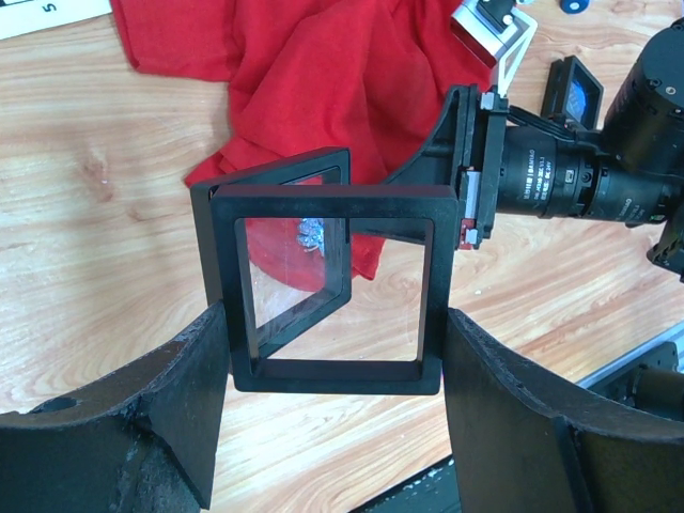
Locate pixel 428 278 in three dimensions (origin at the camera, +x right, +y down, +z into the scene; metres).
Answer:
(0.024, 0.006, 0.131)

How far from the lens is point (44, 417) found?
0.06 meters

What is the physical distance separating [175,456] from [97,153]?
24.9cm

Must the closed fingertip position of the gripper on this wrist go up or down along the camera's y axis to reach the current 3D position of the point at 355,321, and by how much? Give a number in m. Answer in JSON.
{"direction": "down", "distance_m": 0.033}

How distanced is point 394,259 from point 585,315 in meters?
0.28

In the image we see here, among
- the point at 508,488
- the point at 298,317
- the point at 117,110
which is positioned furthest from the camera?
the point at 117,110

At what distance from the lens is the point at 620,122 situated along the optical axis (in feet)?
0.77

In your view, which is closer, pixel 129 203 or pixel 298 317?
pixel 298 317

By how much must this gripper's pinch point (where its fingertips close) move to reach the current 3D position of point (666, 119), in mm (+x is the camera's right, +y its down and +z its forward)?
(149, -82, 60)

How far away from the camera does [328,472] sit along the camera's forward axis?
14.09 inches

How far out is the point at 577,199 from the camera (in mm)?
272

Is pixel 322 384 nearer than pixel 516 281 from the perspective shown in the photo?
Yes

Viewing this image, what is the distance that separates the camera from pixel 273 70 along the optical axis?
0.30 meters

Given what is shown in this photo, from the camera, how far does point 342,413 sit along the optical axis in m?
0.36

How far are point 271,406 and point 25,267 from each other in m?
0.18

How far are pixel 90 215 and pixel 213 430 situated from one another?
0.21 m

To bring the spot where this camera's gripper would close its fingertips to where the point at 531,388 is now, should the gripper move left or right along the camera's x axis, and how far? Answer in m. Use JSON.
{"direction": "right", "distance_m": 0.035}

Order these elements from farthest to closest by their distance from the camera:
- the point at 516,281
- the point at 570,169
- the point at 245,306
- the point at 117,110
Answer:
the point at 516,281, the point at 117,110, the point at 570,169, the point at 245,306

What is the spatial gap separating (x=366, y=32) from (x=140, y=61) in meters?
0.15

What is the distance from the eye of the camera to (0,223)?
0.26m

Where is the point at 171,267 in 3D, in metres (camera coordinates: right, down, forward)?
(-0.111, 0.007, 0.302)

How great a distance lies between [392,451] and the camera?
1.277 feet

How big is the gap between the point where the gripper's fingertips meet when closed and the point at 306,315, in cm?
3.2

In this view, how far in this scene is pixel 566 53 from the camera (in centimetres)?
51.4

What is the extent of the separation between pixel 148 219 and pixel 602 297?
504mm

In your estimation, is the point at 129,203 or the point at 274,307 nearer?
the point at 274,307

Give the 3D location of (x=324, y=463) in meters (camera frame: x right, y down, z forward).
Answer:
(-0.014, 0.161, 0.357)
